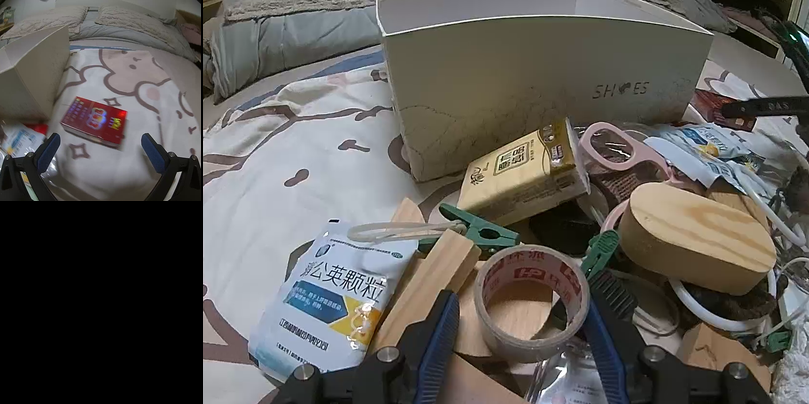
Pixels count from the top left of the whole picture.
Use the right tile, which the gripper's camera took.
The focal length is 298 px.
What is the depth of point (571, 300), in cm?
12.3
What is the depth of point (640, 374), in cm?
6.9
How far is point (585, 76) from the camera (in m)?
0.197
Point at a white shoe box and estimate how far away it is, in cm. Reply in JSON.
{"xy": [545, 84], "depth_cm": 19.1}
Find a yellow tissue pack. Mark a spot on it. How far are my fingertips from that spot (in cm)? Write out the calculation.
Where the fingertips would meet: pixel (517, 298), depth ≈ 13.1 cm
Yellow tissue pack: pixel (521, 171), depth ≈ 15.3 cm
Forward = object depth - fingertip depth = 15.3 - 13.1 = 2.2 cm
Right of the fingertips ≈ 0.2 cm
Down from the fingertips ≈ -6.1 cm
Straight-line distance = sqrt(forward^2 + right^2 + down^2) = sqrt(2.2^2 + 0.2^2 + (-6.1)^2) = 6.5 cm
